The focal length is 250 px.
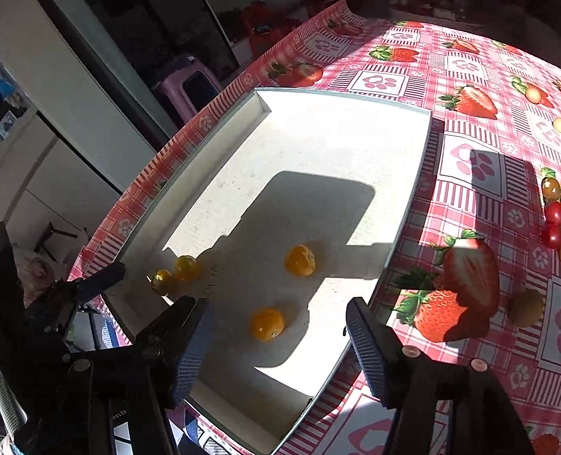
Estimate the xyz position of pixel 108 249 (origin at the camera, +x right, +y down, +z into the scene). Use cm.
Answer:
(-17.7, 2.0, 21.7)

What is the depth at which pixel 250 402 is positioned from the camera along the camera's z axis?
5.37 inches

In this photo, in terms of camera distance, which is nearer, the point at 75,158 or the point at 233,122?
the point at 233,122

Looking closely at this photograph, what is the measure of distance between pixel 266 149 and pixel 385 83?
0.189 metres

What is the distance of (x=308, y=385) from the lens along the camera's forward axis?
134 millimetres

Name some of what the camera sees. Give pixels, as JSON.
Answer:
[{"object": "pink strawberry-print tablecloth", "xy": [471, 65]}]

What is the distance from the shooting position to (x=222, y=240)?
0.690 feet

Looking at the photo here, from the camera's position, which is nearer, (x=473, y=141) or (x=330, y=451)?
(x=330, y=451)

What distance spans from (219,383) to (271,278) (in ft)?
0.284

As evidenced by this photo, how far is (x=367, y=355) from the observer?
0.262 feet

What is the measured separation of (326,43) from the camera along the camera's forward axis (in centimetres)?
37.6

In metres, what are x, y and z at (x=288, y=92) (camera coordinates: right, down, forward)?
(0.009, -0.153, 0.256)

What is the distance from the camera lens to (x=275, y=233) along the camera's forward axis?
0.198 m

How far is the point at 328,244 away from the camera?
0.591ft

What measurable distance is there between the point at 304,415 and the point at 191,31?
200.3cm

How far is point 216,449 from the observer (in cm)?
12.2

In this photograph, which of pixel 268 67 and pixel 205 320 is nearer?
pixel 205 320

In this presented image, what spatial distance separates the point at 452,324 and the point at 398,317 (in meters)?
0.039
